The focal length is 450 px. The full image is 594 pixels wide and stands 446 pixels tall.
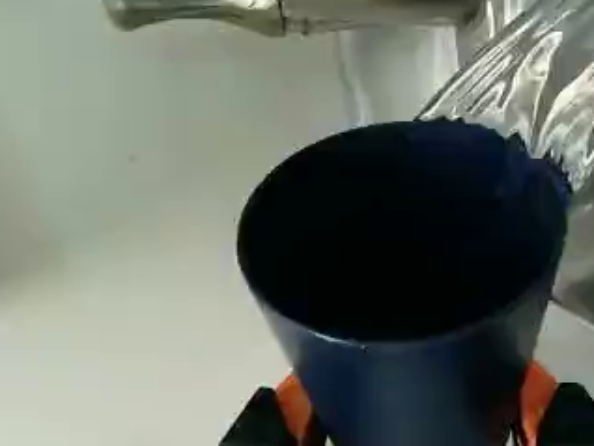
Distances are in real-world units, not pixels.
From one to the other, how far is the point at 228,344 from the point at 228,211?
152mm

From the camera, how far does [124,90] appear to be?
44.3cm

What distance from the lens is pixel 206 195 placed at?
480mm

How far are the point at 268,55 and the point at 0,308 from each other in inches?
12.85

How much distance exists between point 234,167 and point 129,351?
0.710 feet

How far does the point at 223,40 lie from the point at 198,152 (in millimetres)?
100

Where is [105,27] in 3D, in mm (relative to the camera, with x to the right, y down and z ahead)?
(-143, -151, 429)

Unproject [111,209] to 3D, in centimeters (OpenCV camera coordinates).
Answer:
(-16.0, -0.7, 46.3)

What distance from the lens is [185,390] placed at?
1.725ft

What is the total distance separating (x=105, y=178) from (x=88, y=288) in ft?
0.344

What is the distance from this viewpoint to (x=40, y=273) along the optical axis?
1.511ft

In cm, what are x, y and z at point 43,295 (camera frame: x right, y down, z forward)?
(-21.9, 7.0, 46.6)

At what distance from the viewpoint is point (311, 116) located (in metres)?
0.486

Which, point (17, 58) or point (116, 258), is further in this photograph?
point (116, 258)

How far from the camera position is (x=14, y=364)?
1.554ft

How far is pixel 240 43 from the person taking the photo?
1.493ft

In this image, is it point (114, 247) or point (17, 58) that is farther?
point (114, 247)

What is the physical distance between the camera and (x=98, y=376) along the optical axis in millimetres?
496

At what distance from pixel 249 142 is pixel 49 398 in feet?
1.035

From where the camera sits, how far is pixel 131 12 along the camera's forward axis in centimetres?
31.9
